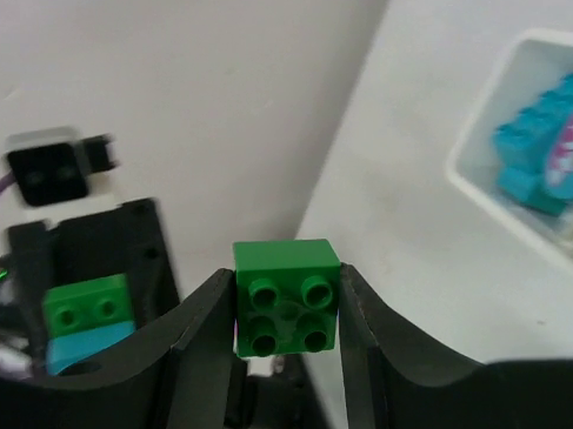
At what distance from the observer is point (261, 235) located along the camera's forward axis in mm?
803

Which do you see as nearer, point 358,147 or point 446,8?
point 446,8

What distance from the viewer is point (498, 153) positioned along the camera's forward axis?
10.96 inches

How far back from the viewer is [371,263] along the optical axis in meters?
0.482

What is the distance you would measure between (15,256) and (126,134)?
47.8 cm

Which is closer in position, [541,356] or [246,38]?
[541,356]

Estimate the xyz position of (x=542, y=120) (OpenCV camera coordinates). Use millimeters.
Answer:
(141, -52, 249)

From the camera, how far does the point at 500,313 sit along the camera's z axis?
298 millimetres

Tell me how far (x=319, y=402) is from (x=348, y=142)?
332 millimetres

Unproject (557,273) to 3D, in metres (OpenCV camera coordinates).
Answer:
(0.159, 0.035, 0.266)

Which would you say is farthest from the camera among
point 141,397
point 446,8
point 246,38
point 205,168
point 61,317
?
point 205,168

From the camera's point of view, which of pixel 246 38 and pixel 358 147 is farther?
pixel 246 38

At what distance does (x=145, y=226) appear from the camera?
0.280m

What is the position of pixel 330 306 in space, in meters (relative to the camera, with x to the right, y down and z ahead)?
(0.013, 0.028, 0.141)

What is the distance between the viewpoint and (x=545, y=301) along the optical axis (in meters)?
0.268

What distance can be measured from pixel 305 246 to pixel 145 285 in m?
0.132

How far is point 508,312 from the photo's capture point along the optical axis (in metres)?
0.292

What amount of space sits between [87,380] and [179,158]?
0.691m

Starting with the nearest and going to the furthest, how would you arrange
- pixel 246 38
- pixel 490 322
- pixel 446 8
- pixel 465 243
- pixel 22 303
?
pixel 22 303 → pixel 490 322 → pixel 465 243 → pixel 446 8 → pixel 246 38

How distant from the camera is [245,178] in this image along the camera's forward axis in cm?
76.2

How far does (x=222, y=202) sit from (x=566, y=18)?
557 mm

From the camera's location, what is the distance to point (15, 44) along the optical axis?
2.087 ft

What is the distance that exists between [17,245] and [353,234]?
0.360 m
